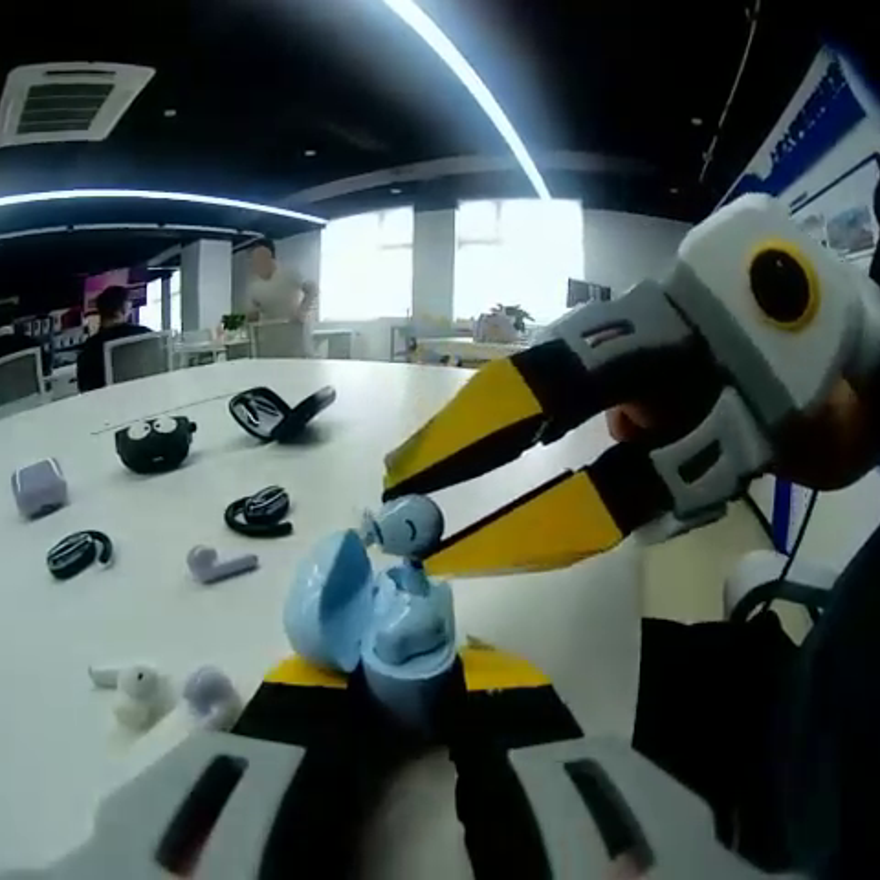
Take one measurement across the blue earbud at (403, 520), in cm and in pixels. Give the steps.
Physical span ≈ 1.5 cm
Endpoints: (403, 497), (403, 558)
Span in pixels = 558 - 497 = 61 px
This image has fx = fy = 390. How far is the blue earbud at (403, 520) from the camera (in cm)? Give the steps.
Distance = focal length × physical span / span in pixels = 390 × 1.5 / 61 = 9.6 cm
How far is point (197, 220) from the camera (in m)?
4.12
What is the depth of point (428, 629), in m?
0.08
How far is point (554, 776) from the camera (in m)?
0.05
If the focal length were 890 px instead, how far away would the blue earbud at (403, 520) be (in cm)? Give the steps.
Distance = focal length × physical span / span in pixels = 890 × 1.5 / 61 = 21.9 cm
